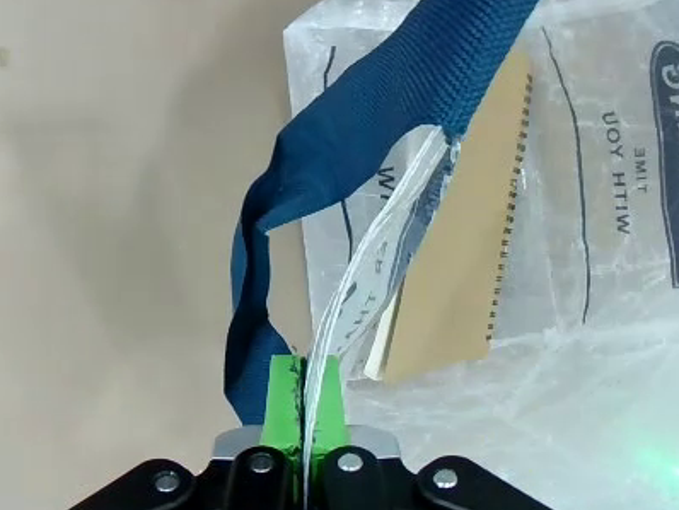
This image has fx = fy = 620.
Along the camera's viewing axis, pixel (53, 478) is 36 centimetres out.
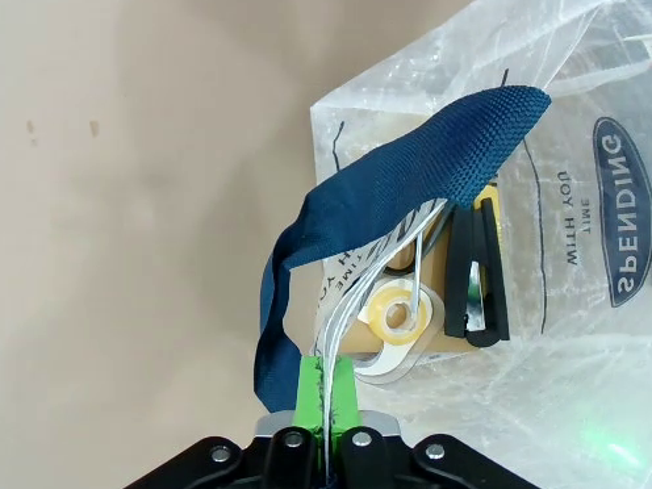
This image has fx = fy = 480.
Along the camera's viewing axis, pixel (121, 349) is 36 centimetres out.
